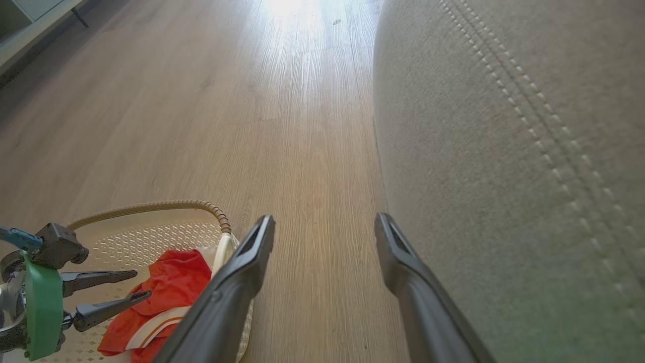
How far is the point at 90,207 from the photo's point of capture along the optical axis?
1.860 feet

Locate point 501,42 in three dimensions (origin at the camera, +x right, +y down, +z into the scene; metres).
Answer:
(0.098, -0.076, 0.131)

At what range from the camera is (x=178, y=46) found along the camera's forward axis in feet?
3.217

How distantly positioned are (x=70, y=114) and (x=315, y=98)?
0.867m

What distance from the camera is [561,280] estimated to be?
0.292 ft

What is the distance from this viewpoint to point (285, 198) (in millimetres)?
499

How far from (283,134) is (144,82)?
631 mm

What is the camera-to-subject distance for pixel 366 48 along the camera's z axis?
766 millimetres

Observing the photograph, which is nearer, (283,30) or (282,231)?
(282,231)

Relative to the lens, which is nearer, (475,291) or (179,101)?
(475,291)

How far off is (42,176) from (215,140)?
53.0 centimetres

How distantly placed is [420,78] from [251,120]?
52.7 cm

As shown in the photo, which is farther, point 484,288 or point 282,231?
point 282,231

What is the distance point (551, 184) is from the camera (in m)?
0.097

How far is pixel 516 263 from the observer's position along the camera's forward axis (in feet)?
0.356

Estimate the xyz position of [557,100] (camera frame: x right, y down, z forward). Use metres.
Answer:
(0.100, -0.034, 0.102)

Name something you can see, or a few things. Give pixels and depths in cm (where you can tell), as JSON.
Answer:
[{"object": "seat", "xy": [503, 176], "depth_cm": 11.9}, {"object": "basket", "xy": [151, 206]}]

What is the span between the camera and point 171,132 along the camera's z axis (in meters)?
0.670
